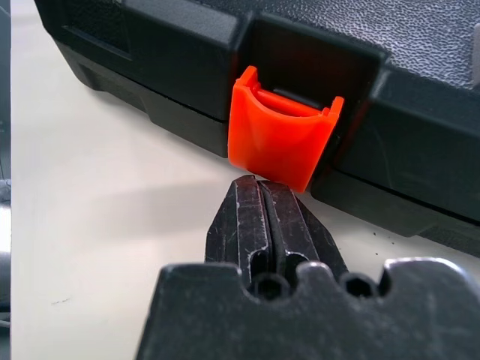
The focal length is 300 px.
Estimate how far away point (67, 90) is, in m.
0.155
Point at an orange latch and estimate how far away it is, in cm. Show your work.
Location: (279, 135)
Edges: (230, 113), (324, 146)
Size in pixels = √((324 - 230)² + (146 - 113)²) = 100 px
True size ≈ 2.7 cm
Distance = focal length · true size / size in pixels = 300 · 2.7 / 100 = 8.1 cm
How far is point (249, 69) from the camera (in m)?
0.085
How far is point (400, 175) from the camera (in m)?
0.084
